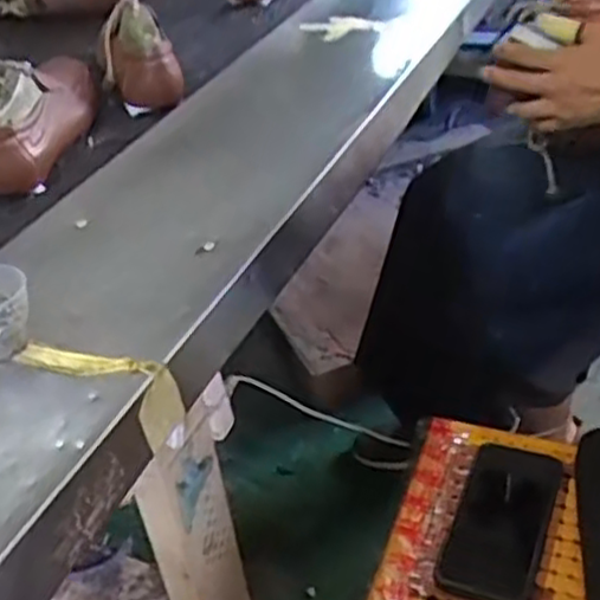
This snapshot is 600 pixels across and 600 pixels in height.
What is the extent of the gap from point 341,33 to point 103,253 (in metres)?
0.51

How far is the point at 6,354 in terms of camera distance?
585 mm

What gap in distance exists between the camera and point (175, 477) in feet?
2.81

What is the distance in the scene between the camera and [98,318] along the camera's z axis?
0.63 m

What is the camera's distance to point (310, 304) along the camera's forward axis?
162.1 cm

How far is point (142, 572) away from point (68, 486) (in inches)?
28.78

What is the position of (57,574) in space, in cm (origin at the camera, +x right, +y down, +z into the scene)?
(-14.4, 16.3, 49.0)

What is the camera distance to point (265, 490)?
1433 mm

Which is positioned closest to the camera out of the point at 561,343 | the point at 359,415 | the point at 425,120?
the point at 561,343

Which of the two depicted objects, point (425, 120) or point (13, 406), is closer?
point (13, 406)

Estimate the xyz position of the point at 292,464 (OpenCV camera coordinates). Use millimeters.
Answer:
(-12, 286, 1428)

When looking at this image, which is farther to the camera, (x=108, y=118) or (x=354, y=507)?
(x=354, y=507)

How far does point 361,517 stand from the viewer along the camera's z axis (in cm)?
126.5

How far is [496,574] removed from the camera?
1617mm

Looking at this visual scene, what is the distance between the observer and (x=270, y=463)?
142.0cm

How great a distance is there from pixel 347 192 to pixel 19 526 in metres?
0.45

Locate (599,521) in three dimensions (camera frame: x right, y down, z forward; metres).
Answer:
(0.258, 0.191, 0.703)

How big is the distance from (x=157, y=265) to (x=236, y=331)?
87mm

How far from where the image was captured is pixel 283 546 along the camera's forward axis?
122.0cm

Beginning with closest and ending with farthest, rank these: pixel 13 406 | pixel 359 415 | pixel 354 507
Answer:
pixel 13 406 → pixel 354 507 → pixel 359 415

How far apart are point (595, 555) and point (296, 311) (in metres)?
0.97

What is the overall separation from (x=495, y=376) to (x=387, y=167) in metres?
1.30

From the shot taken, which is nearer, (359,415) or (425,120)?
(359,415)
